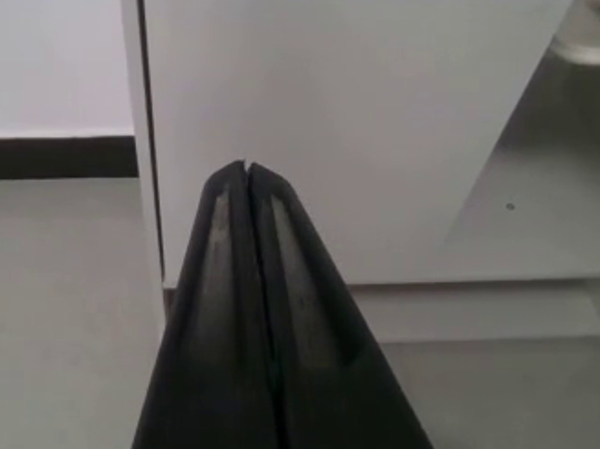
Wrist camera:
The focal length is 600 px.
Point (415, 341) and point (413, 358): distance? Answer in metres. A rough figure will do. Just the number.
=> 0.02
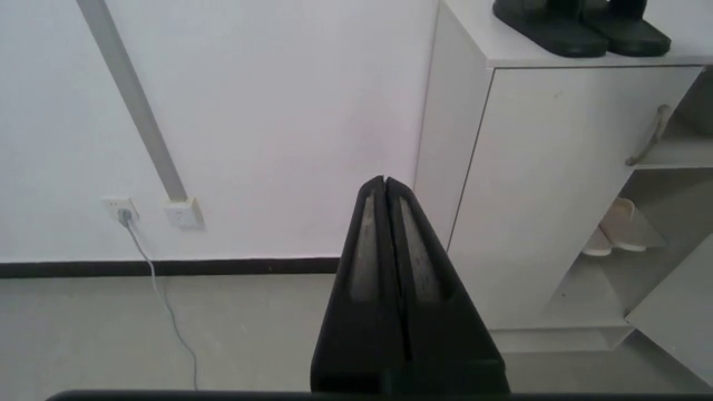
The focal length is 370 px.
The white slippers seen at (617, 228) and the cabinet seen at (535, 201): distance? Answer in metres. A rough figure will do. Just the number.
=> 0.39
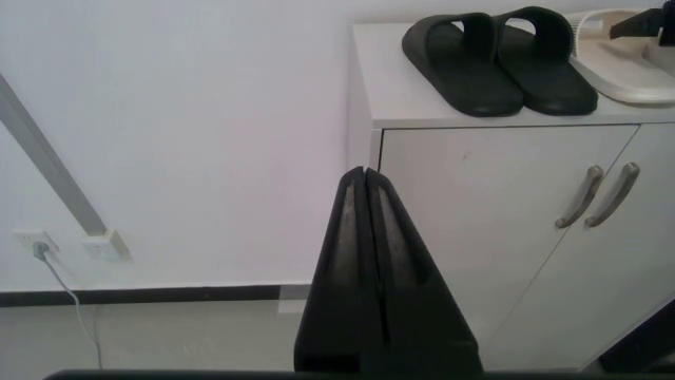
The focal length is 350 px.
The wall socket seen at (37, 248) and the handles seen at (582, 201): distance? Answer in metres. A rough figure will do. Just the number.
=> 1.16
